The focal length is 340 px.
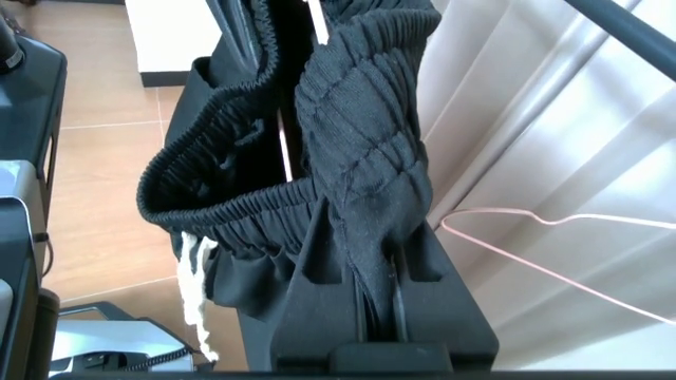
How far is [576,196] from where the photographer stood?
654 mm

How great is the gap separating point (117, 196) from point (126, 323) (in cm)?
64.1

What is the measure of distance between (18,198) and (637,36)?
0.628 meters

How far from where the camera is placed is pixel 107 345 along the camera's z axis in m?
0.841

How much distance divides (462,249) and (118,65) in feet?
6.186

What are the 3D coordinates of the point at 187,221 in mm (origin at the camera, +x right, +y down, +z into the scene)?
(-79, 17, 181)

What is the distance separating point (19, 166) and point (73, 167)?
4.070 ft

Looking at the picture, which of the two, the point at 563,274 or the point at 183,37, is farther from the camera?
the point at 183,37

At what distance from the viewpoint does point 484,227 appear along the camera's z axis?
0.899m

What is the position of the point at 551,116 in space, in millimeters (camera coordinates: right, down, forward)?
(423, -143, 658)

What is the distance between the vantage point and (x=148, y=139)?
1.537 m

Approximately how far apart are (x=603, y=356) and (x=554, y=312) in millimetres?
114

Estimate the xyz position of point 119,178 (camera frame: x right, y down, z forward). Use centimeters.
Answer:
(-88.8, -4.5, 138.4)

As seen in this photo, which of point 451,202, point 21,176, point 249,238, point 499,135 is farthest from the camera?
point 451,202

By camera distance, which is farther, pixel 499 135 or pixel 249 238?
pixel 499 135

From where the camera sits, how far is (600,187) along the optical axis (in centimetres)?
60.8

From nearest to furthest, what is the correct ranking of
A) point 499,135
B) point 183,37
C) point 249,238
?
1. point 249,238
2. point 499,135
3. point 183,37

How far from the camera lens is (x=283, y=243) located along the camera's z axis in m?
0.169

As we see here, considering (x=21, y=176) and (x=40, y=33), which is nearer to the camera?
(x=21, y=176)

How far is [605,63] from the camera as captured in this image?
0.554m

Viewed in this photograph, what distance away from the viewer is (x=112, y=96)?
1.633 meters

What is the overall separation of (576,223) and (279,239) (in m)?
0.710

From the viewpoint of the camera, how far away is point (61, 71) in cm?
45.6
